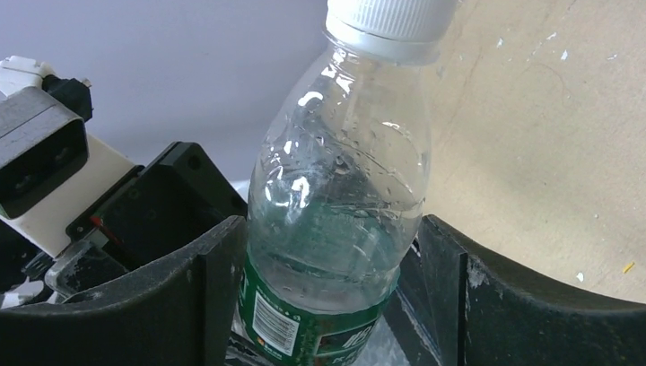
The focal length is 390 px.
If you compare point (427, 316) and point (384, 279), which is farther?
point (427, 316)

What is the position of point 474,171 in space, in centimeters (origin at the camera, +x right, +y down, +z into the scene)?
(14.6, -1.1, 36.9)

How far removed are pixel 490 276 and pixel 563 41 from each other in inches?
11.08

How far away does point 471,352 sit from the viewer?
3.55 inches

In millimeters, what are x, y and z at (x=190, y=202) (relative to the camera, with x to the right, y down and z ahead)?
(-72, 10, 212)

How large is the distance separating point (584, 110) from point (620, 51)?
0.141 ft

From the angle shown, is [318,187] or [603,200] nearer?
[318,187]

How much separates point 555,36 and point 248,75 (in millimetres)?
543

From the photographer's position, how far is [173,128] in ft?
2.40

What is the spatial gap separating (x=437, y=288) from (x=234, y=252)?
6.6 cm

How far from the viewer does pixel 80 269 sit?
0.553 ft

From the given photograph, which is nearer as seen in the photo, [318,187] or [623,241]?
[318,187]

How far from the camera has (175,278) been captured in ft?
0.28

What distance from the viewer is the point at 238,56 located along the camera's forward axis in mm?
699

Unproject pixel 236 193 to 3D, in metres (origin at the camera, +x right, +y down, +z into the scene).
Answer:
(-0.049, 0.006, 0.224)

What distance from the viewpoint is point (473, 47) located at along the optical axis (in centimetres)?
37.8

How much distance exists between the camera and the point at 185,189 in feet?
0.68

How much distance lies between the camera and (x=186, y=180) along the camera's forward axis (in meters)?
0.20

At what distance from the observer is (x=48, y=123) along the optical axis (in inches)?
6.02

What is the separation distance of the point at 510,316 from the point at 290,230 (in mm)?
85

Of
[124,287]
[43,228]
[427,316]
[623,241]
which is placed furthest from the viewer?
[427,316]

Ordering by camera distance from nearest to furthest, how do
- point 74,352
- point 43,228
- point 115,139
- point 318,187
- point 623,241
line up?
point 74,352
point 318,187
point 43,228
point 623,241
point 115,139

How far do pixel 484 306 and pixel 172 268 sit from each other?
0.235 feet
